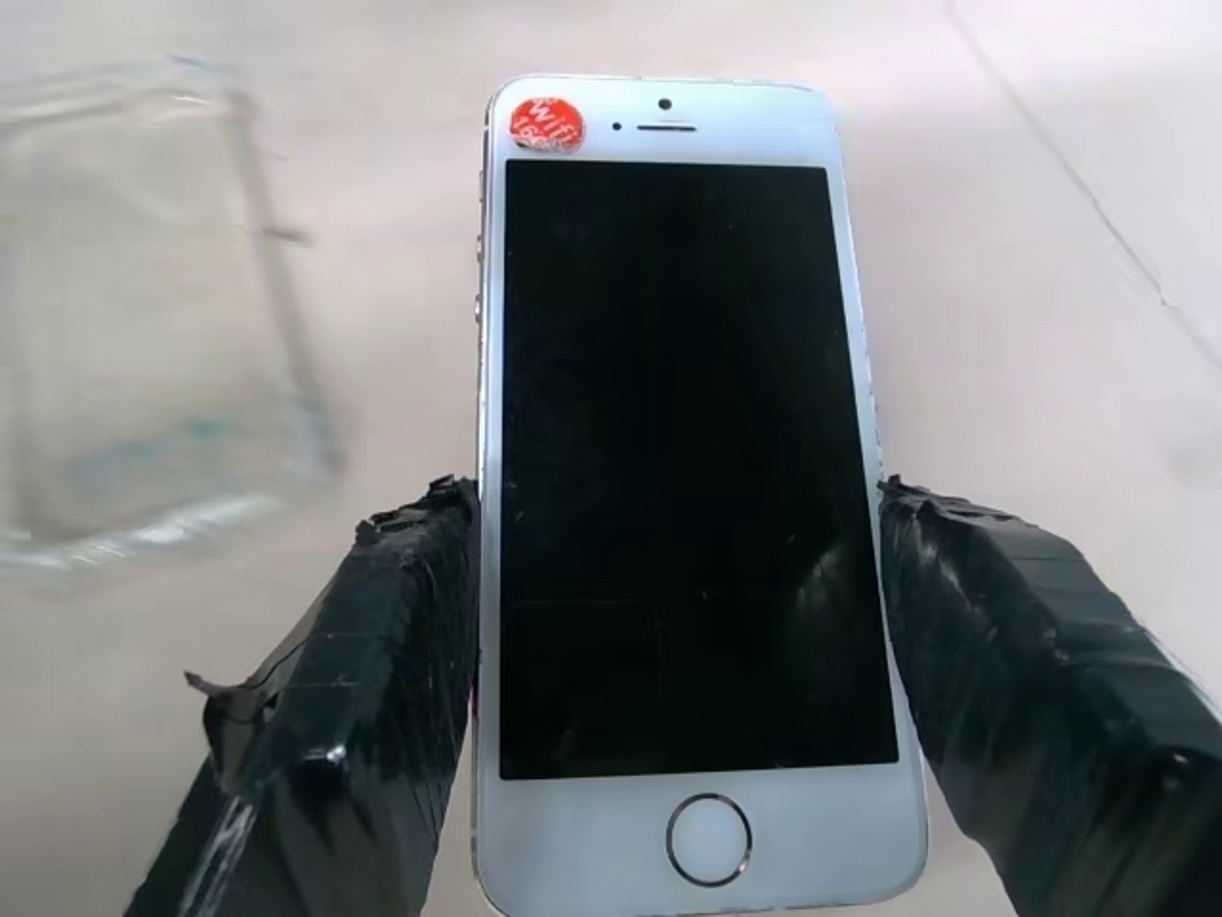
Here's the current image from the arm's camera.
Question: What distance separates the red sticker from the camera? Tell me briefly.
Answer: 11.8 centimeters.

Question: Not the length, the width: how wide is the red sticker? Tell me briefly.
Answer: Close to 1.1 centimeters.

